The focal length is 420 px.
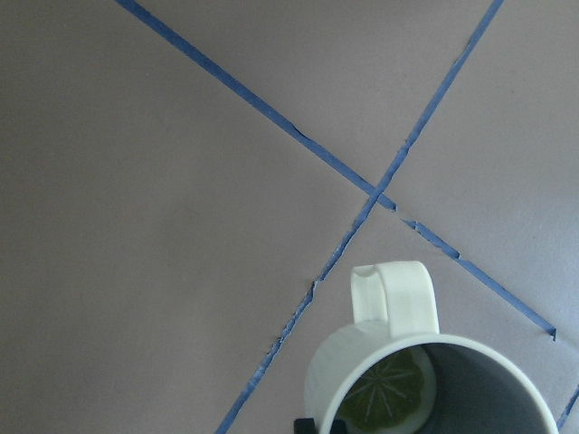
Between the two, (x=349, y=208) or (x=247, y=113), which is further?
(x=349, y=208)

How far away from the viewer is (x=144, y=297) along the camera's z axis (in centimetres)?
37.0

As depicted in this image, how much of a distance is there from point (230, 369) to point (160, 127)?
9.10 inches

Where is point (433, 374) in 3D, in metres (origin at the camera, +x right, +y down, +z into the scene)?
(0.077, 0.083, 0.225)

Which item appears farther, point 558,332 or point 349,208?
point 558,332

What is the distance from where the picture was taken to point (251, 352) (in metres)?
0.404

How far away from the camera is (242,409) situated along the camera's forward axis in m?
0.406

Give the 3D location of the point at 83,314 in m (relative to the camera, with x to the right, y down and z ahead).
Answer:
(-0.175, 0.081, 0.358)

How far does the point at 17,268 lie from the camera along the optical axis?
340 millimetres

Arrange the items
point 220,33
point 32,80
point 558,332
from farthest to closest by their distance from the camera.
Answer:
point 558,332 > point 220,33 > point 32,80

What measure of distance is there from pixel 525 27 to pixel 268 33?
0.949 feet

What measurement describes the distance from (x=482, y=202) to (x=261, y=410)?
0.320 metres

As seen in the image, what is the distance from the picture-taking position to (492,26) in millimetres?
444

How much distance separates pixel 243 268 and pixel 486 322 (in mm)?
291

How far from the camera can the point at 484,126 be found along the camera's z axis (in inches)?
17.88

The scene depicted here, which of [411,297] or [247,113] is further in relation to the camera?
[247,113]

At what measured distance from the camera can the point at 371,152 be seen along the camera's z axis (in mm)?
419

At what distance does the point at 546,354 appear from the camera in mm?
515

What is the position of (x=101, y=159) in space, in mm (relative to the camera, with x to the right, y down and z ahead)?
(-157, -50, 350)

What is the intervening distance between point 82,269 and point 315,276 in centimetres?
20.9

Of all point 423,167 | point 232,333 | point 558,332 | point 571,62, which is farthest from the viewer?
point 558,332

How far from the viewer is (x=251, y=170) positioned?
1.269ft

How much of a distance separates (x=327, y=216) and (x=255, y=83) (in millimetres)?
141
